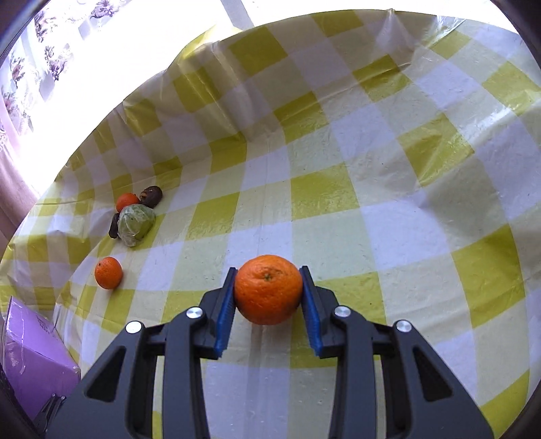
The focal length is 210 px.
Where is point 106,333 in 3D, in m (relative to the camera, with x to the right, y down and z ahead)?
(-0.186, 0.126, 0.156)

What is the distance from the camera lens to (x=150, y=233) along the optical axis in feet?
0.789

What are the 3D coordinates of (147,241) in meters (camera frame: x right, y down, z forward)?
(-0.157, 0.024, 0.234)

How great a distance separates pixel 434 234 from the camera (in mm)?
113

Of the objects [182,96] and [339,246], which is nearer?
[339,246]

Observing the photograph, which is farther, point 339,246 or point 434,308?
point 339,246

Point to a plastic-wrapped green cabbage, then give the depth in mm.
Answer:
(136, 225), 231 mm

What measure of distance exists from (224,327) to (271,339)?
4.9 cm

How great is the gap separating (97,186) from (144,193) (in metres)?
0.170

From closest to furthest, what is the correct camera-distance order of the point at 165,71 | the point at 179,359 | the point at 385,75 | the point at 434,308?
the point at 179,359 < the point at 434,308 < the point at 385,75 < the point at 165,71

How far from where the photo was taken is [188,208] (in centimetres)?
24.2

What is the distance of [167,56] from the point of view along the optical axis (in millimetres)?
243

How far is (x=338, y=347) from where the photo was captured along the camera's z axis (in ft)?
0.209

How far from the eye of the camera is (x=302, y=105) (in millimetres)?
227

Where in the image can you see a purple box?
[34,358]

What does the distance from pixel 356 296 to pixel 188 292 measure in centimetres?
13.0

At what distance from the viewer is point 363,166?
0.171 meters

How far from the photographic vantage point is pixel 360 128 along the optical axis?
0.597 ft
